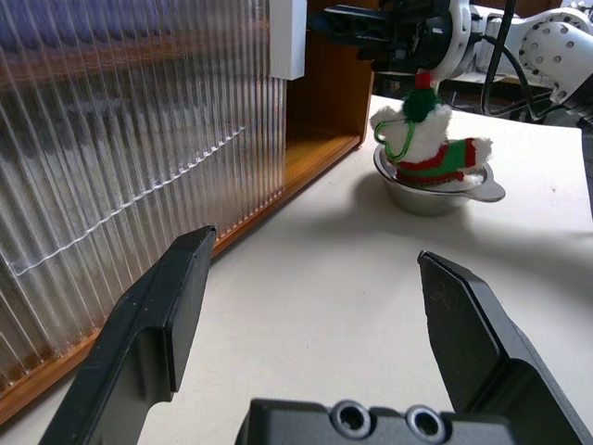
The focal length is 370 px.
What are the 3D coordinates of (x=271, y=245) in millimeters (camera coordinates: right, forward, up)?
(-22, 328, -19)

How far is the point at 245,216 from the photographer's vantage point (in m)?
0.320

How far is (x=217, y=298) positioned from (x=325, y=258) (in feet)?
0.324

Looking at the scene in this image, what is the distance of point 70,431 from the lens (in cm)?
5.4

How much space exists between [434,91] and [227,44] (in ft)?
0.631

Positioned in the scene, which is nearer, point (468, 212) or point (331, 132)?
point (468, 212)

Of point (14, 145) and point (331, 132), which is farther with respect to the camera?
point (331, 132)

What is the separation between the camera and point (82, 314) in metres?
0.211

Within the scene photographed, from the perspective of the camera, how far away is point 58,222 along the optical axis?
0.182 m

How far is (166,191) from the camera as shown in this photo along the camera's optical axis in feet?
0.768

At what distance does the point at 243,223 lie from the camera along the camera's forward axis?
1.043 feet

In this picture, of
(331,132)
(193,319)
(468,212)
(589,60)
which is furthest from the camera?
(331,132)

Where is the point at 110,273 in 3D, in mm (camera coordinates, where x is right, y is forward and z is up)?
(-112, 218, -30)

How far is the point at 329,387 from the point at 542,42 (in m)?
0.316

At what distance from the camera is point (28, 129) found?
15.7cm

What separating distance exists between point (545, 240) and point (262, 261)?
0.271 meters

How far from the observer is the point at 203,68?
226 millimetres
